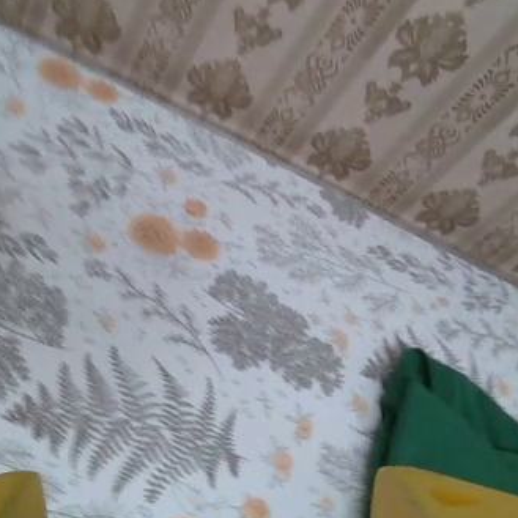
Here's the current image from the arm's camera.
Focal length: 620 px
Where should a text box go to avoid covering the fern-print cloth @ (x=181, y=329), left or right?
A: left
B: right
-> B
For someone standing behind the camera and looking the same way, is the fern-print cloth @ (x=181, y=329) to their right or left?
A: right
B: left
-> B
